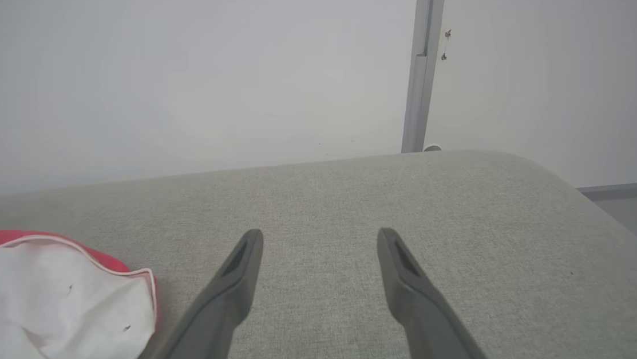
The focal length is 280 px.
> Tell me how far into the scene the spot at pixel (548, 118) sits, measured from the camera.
Around 64.1 cm.
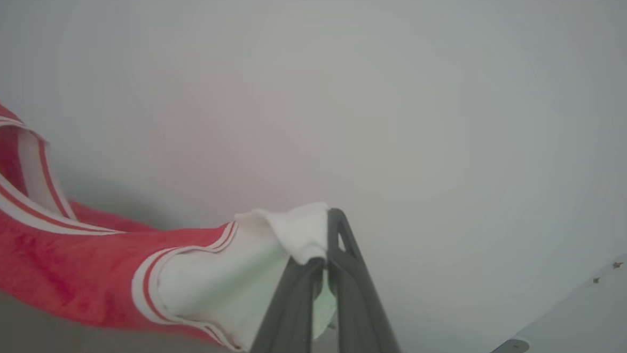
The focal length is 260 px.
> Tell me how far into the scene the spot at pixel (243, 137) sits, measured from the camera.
Around 34.7 cm.
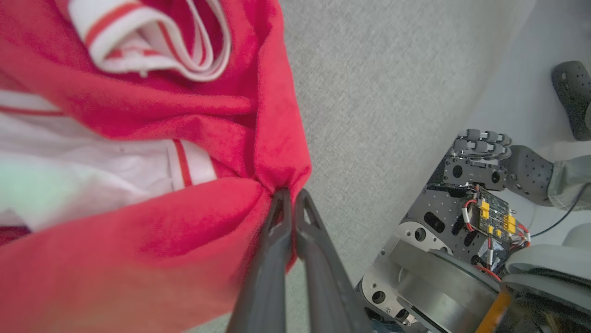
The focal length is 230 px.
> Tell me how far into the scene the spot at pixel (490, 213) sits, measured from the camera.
Around 43.9 cm.
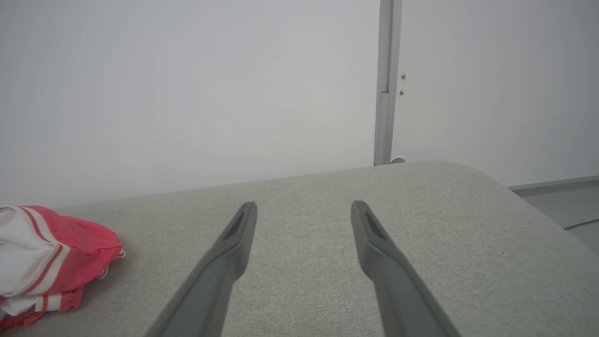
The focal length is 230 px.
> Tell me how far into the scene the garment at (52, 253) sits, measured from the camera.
Around 19.0 cm.
